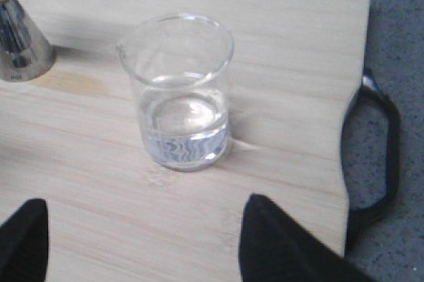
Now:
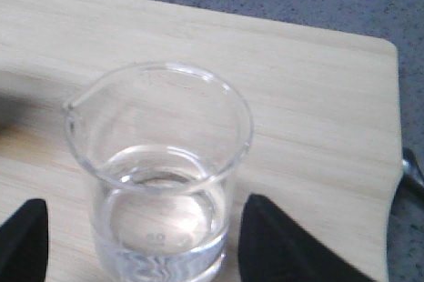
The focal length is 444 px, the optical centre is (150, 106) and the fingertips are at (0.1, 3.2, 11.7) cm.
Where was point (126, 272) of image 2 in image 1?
[163, 151]
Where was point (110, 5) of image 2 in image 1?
out of view
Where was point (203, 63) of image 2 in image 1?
[213, 16]
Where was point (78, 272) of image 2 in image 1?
[132, 157]
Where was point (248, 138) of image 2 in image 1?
[230, 54]
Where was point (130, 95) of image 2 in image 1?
[157, 39]
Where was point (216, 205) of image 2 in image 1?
[218, 105]
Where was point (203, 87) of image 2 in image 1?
[204, 27]
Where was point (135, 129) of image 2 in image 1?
[162, 61]
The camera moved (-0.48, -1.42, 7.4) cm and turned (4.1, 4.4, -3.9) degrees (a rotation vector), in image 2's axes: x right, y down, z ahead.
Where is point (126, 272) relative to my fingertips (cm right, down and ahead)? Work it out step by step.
Same point in image 1: (163, 151)
Lens distortion: small
With the camera's turn undone = (163, 151) rotated by (-4.1, -4.4, 3.9) degrees = (125, 183)
Disparity in y = 183 − 272 = -89 px
Pixels from centre = 183 − 106 = 77 px
Depth = (focal length × move down − pixels from centre × move ahead) ÷ disparity = (444 × (-1.42) − 77 × 7.4) ÷ (-89) = (-630.48 − 569.8) ÷ (-89) = -1200.28 ÷ (-89) = 13.5 cm
Right of the camera = (x − centre x) × depth ÷ focal length = (126 − 150) × 13.5 ÷ 444 = -0.7 cm
Down from the camera = (y − centre y) × depth ÷ focal length = (272 − 106) × 13.5 ÷ 444 = 5.0 cm
Offset = (right, down, depth) − fingertips = (-0.7, 5.0, 13.5) − (0.1, 3.2, 11.7) = (-0.8, 1.8, 1.8) cm
Would closing now pinch that exact spot? no
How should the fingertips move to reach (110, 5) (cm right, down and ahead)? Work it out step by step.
Same point in image 1: out of view, so can't triangulate
Depth by eye ≈ 28.4 cm
Right of the camera = (x − centre x) × depth ÷ focal length = (110 − 150) × 28.4 ÷ 444 = -2.6 cm
Down from the camera = (y − centre y) × depth ÷ focal length = (5 − 106) × 28.4 ÷ 444 = -6.5 cm
Offset = (right, down, depth) − fingertips = (-2.6, -6.5, 28.4) − (0.1, 3.2, 11.7) = (-2.7, -9.7, 16.7) cm
Would closing now pinch that exact spot? no
